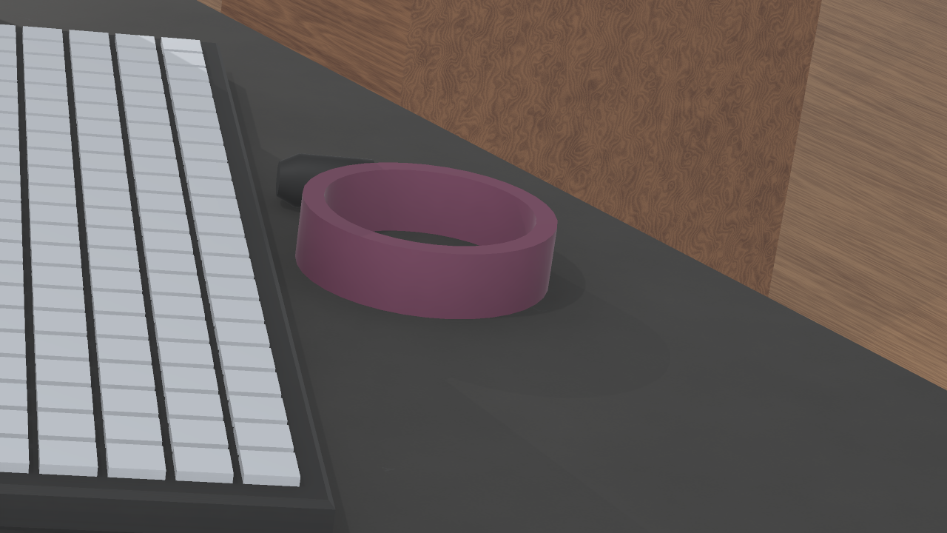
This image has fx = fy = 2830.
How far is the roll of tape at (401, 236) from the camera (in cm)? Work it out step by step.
Physical span ≈ 9.0 cm
Edge pixels: (299, 222), (552, 259)
Apparent span = √((552 - 299)² + (259 - 222)²) = 256 px
Distance from the camera = focal length × physical span / apparent span = 2830 × 9.0 / 256 = 99.5 cm
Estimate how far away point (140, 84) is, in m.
1.114
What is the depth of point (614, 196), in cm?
248.9
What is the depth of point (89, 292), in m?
0.916
